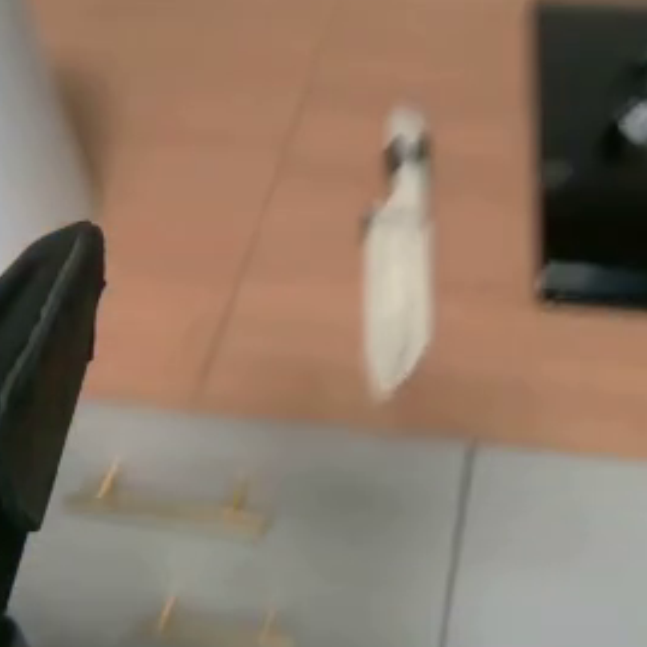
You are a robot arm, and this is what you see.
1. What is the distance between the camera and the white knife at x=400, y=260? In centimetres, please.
The white knife at x=400, y=260 sits about 50.8 centimetres away.
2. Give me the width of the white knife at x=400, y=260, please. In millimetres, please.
I'd put it at 42 millimetres.
